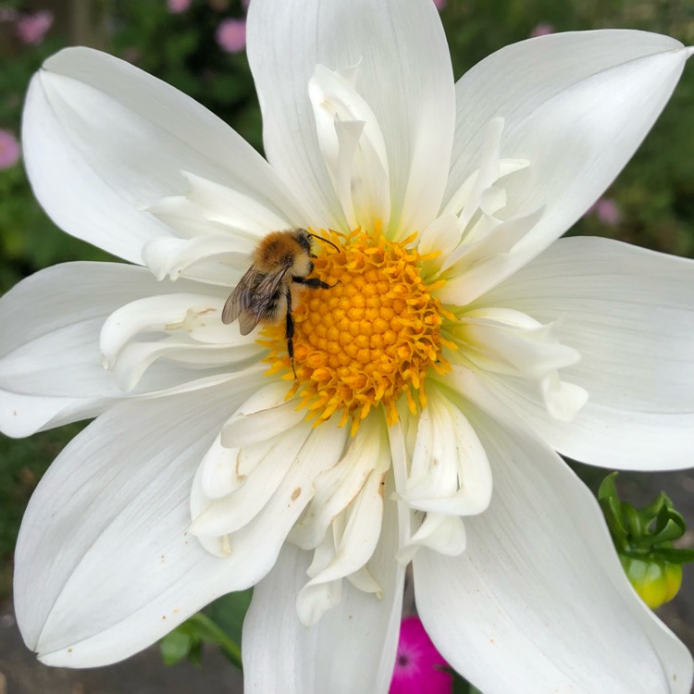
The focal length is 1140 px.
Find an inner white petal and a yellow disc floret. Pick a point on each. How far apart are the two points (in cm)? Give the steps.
Inner white petal: at (351, 146), depth ≈ 11.7 cm
Yellow disc floret: at (364, 329), depth ≈ 12.9 cm
Offset in the image plane ≈ 1.9 cm
Depth offset = 12.9 - 11.7 = 1.2 cm
Distance = √(offset in the image plane² + depth offset²) = √(1.9² + 1.2²) = 2.2 cm
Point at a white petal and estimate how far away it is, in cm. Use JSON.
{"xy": [125, 534], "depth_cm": 13.1}
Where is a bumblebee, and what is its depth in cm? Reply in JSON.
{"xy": [274, 282], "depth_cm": 12.9}
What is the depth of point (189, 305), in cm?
13.0
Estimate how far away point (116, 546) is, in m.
0.130
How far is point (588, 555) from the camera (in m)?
0.114
